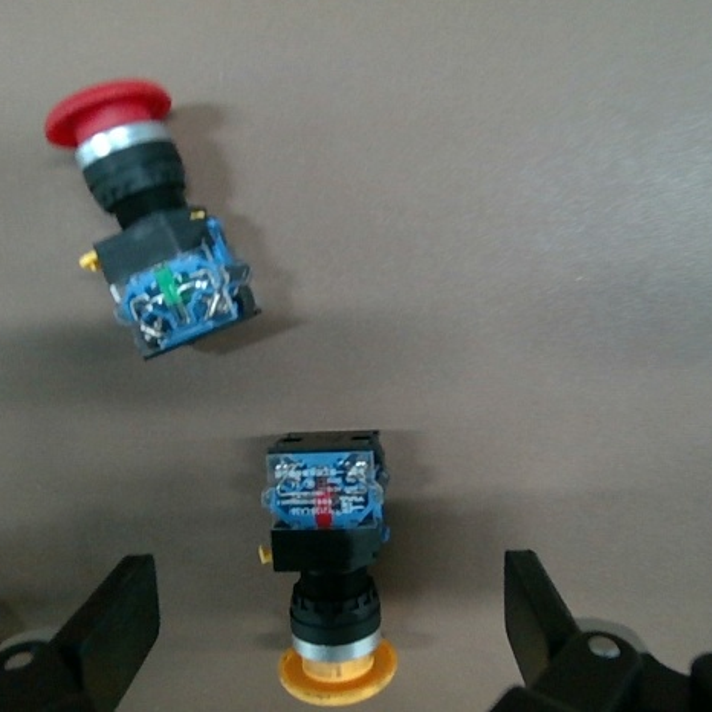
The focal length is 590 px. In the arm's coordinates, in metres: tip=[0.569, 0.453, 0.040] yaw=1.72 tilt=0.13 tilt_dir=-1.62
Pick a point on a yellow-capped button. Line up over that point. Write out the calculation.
Yellow-capped button: pixel (326, 567)
Where the gripper would land: (340, 540)
Gap right in the image ≈ -0.005 m
Gap up in the image ≈ -0.008 m
Image right, in the arm's axes = (cos(yaw), sin(yaw)) = (cos(1.72), sin(1.72)) = (-0.149, 0.989)
Image up, in the arm's axes = (-sin(yaw), cos(yaw)) = (-0.989, -0.149)
Move = gap right × image right + gap up × image up = -0.005 × (-0.149, 0.989) + (-0.008) × (-0.989, -0.149) = (0.009, -0.004) m
Goal = tip + move = (0.569, 0.453) + (0.009, -0.004) = (0.578, 0.449) m
Distance to move = √(0.009² + (-0.004)²) = 0.010 m
Already lined up (within 0.02 m)? 0.010 < 0.02, so yes
